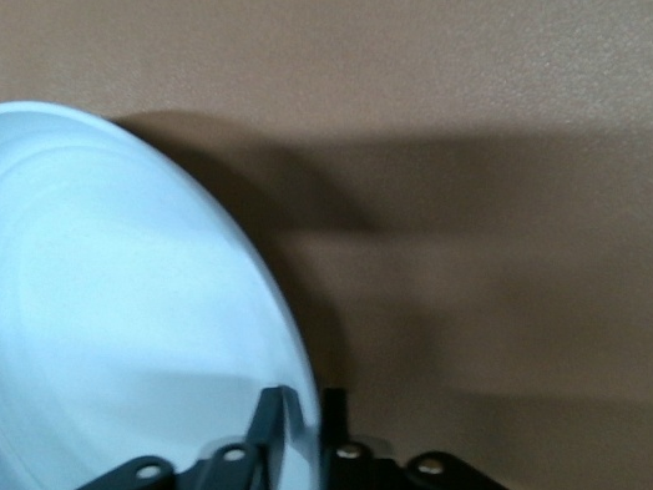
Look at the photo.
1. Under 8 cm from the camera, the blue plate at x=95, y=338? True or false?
False.
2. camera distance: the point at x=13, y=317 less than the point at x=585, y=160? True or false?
False.
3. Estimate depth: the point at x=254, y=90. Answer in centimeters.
15.1 cm.
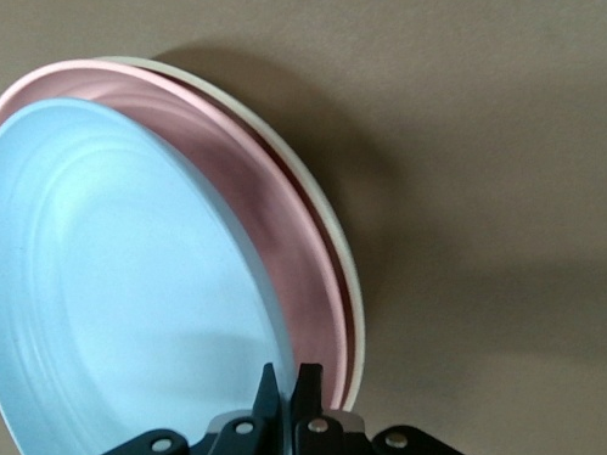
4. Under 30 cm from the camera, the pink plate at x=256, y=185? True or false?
True.
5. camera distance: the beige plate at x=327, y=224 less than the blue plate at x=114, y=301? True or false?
True.
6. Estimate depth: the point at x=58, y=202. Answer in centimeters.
20.1 cm.
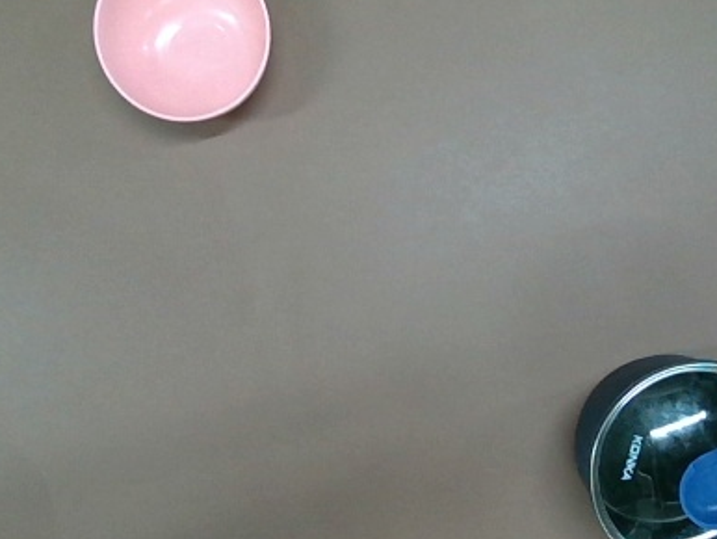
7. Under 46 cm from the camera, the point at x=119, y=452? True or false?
False.
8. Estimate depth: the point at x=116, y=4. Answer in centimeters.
60.3 cm.
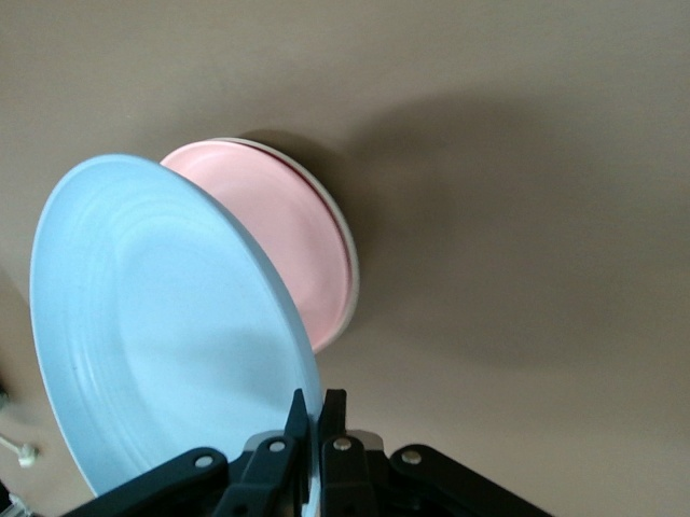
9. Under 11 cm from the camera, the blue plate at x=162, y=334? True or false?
False.
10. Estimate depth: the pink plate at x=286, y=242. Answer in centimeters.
31.9 cm.
